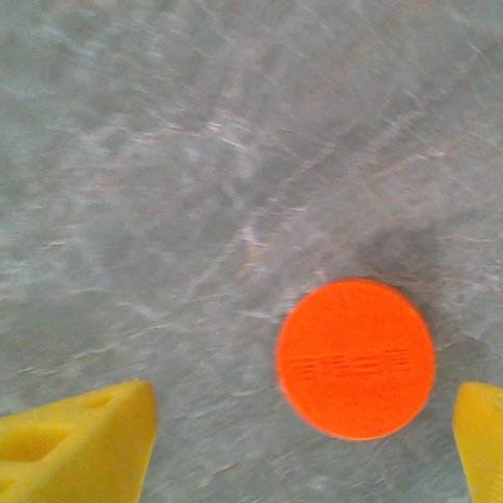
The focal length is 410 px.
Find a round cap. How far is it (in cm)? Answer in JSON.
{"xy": [354, 350], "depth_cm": 13.0}
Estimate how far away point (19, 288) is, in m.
0.18
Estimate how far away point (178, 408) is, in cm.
16.2
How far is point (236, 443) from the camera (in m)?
0.16
